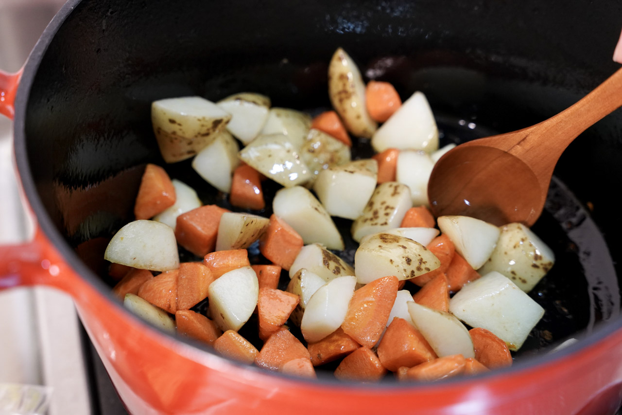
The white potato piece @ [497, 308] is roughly 2.5 cm across.
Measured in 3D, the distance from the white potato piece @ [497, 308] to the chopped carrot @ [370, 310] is 6.4 cm.
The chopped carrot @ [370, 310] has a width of 1.8 cm.
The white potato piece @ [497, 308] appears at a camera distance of 35.7 cm.
